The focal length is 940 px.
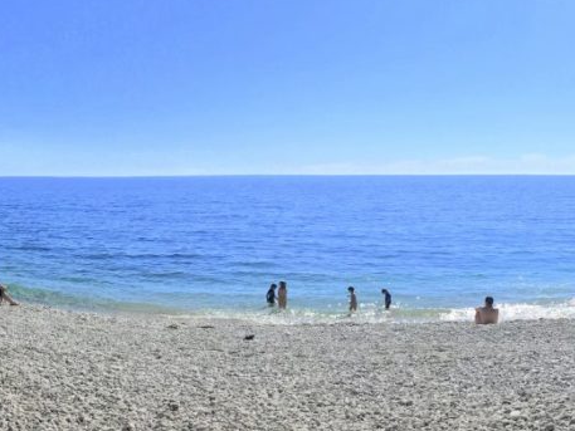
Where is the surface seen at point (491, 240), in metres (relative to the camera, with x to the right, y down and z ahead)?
(12.89, 1.57, 57.24)

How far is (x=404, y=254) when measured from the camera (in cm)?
4852

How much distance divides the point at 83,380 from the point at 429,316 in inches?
540

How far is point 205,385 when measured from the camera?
13421 mm

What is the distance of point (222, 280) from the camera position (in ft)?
118

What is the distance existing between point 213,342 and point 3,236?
4317 cm

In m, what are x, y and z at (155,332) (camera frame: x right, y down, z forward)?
(-2.50, 2.34, 19.09)

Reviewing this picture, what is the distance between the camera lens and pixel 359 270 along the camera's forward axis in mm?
40018

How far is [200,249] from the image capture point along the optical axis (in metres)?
49.8

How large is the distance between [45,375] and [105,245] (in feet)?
126

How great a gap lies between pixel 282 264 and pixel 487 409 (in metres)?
30.9

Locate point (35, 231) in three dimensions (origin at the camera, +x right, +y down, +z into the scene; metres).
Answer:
(-15.90, 1.11, 63.24)

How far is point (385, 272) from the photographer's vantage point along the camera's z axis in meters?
40.0

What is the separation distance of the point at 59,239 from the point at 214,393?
150 ft

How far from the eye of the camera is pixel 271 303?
90.5ft

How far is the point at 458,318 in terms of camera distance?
24656 mm

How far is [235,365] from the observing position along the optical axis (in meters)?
15.2
